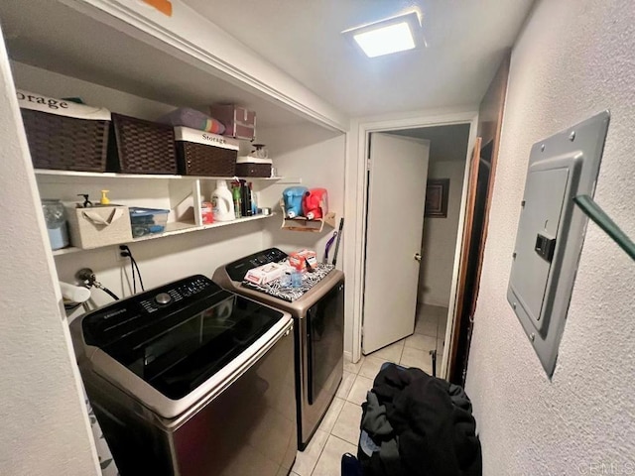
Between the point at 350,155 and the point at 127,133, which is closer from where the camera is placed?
the point at 127,133

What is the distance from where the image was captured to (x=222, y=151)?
1.44m

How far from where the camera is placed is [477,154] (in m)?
1.26

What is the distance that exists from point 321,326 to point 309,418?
0.58m

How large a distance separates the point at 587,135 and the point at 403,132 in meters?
2.20

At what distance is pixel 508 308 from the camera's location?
0.73 m

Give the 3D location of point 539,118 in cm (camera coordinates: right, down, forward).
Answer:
(56, -30, 65)

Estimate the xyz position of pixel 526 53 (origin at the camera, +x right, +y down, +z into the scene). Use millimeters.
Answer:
(626, -554, 773)

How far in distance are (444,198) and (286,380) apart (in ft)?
8.71

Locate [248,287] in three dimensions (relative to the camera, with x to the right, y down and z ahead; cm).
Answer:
(-42, 30, 157)

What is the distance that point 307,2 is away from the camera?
2.38 ft

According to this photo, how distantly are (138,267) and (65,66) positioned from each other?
898mm

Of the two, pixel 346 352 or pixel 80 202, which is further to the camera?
pixel 346 352

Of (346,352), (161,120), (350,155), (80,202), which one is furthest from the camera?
(346,352)

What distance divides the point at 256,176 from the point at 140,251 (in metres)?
0.82

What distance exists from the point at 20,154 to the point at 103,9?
0.40 m

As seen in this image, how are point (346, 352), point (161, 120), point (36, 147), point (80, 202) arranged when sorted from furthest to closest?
point (346, 352)
point (161, 120)
point (80, 202)
point (36, 147)

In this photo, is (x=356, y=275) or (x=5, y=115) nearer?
(x=5, y=115)

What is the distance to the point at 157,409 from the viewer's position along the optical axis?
0.78 m

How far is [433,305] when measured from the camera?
10.9 feet

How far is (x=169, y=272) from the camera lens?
1.54 m

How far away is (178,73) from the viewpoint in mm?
1061

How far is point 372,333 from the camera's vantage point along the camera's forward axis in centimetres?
238
